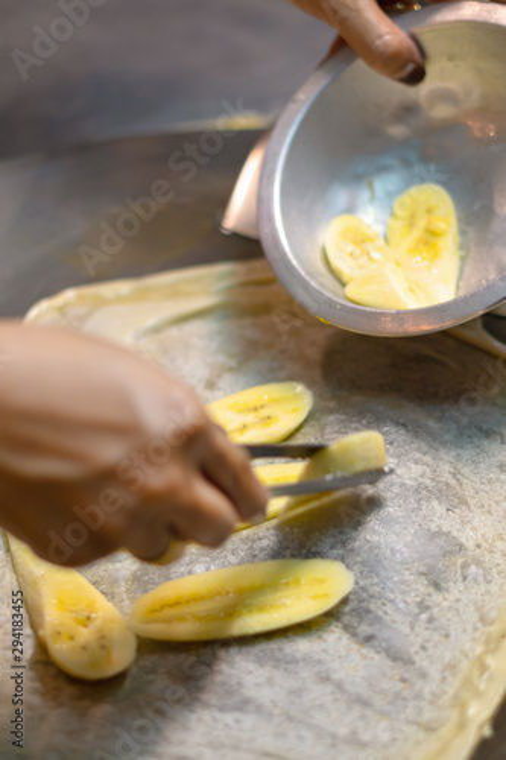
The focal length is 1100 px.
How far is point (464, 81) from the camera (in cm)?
59.5
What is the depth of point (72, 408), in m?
0.395
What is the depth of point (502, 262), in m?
0.572
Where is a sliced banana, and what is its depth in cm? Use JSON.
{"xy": [240, 599], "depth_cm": 49.1}
